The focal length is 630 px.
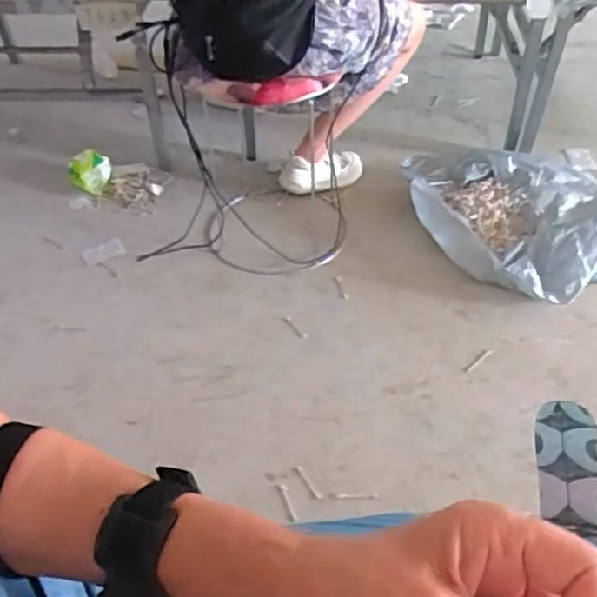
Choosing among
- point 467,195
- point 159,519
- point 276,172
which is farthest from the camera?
point 276,172

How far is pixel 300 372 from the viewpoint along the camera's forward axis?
4.106 ft

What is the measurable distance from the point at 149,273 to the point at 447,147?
0.908 m

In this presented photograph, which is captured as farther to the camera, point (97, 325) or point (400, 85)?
point (400, 85)

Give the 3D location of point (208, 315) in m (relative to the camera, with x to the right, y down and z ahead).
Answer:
(-0.197, 0.037, 1.374)

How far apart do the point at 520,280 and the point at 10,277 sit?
113.9 centimetres

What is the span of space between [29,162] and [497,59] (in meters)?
1.557

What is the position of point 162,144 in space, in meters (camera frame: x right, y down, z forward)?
(-0.400, -0.450, 1.873)

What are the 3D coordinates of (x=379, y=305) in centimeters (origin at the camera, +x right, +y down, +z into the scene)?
(18.3, 1.6, 141.3)

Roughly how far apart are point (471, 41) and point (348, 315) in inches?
62.90

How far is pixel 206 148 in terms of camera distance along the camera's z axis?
1840 millimetres

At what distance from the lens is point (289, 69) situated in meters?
1.188

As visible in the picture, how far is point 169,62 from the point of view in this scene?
1.235m

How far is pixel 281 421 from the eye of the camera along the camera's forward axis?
1.198 m

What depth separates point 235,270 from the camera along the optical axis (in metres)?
1.482

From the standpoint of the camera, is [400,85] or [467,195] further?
[400,85]

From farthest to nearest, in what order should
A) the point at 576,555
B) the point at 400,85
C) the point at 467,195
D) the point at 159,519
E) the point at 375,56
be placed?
the point at 400,85 → the point at 467,195 → the point at 375,56 → the point at 159,519 → the point at 576,555

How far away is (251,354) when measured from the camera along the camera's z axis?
1.312 m

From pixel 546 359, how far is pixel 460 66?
4.155ft

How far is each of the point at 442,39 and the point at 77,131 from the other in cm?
132.5

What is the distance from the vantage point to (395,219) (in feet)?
5.198

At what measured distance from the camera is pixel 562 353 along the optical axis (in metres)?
1.265
